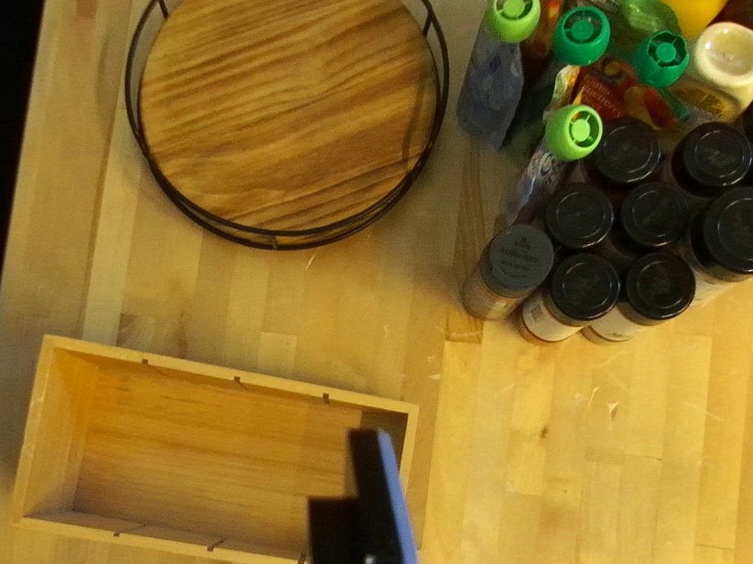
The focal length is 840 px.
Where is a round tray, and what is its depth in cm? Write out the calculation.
Pixel: (285, 76)
Edges: (125, 102), (445, 102)
Size in the image = 445 - 125 = 320 px
Physical size ≈ 24.7 cm
Distance = focal length · physical size / size in the image = 840 · 24.7 / 320 = 64.8 cm
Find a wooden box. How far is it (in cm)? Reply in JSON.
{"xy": [184, 450], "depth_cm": 63.9}
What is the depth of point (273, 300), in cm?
65.3
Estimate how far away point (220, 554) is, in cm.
55.6
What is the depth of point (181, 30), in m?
0.651
